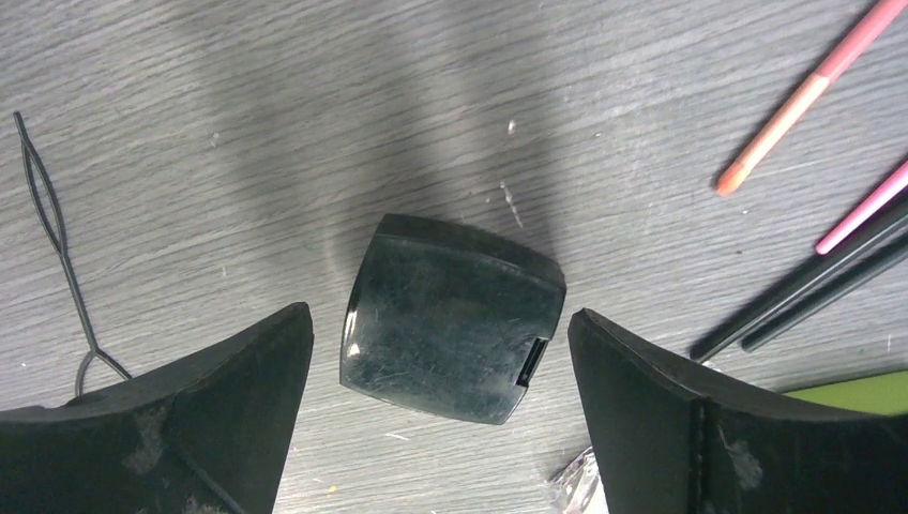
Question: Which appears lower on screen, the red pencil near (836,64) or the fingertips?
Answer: The fingertips

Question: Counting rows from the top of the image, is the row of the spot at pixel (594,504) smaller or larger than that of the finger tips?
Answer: Larger

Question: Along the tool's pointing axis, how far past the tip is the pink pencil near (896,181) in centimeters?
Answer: 2.6 cm

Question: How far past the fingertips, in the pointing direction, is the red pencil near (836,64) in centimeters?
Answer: 4.0 cm

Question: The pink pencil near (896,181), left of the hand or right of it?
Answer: Right

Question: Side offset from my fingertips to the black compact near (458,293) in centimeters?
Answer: Right 0.6 cm

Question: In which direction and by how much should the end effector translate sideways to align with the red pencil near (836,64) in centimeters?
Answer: Right 10.9 cm

